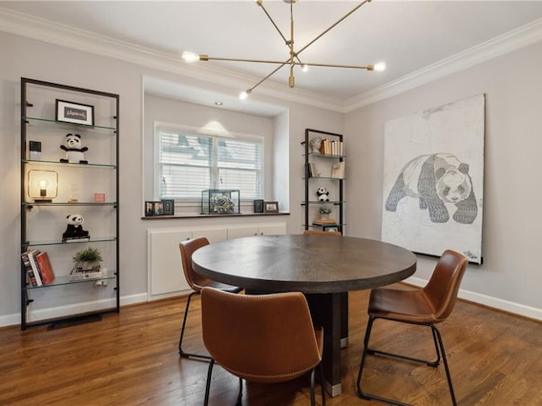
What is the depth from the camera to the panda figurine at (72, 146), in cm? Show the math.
Opposite edges: (73, 133), (73, 163)
True size across the view ≈ 28.4 cm
Size in the image = 163 - 133 = 30 px
Focal length ≈ 280 px
Depth = focal length × true size / size in the image = 280 × 28.4 / 30 = 265.1 cm
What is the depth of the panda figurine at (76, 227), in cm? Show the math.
Opposite edges: (62, 235), (89, 235)
True size across the view ≈ 26.2 cm
Size in the image = 89 - 62 = 27 px
Depth = focal length × true size / size in the image = 280 × 26.2 / 27 = 271.7 cm
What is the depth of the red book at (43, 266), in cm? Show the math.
Opposite edges: (40, 252), (50, 284)
True size across the view ≈ 29.8 cm
Size in the image = √((50 - 40)² + (284 - 252)²) = 34 px
Depth = focal length × true size / size in the image = 280 × 29.8 / 34 = 245.4 cm
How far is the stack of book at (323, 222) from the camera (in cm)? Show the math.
Opposite edges: (312, 222), (336, 221)
True size across the view ≈ 37.3 cm
Size in the image = √((336 - 312)² + (222 - 221)²) = 24 px
Depth = focal length × true size / size in the image = 280 × 37.3 / 24 = 435.2 cm
